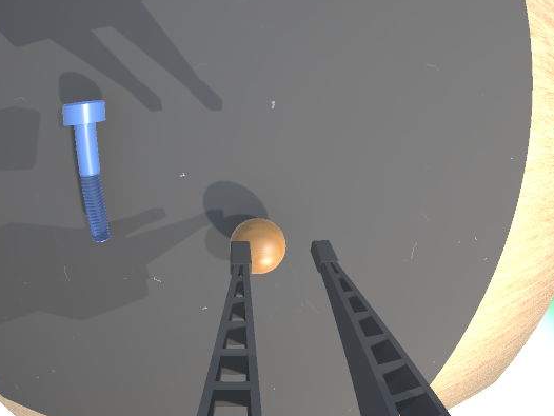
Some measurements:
1. How far must the fingertips go to be at the bolt at 90,161?
0.135 meters
2. Which is closer to the gripper's jaws: the spot at 469,0, or the ball at 261,243?
the ball at 261,243
3. which way to nudge the arm for the spot at 90,269, left or right
left
4. How far forward, along the gripper's axis, is the spot at 90,269 from the tips of the jaws?
0.066 meters
5. wrist view, how much up or down to line the jaws with the spot at 90,269?
down: 0.082 meters
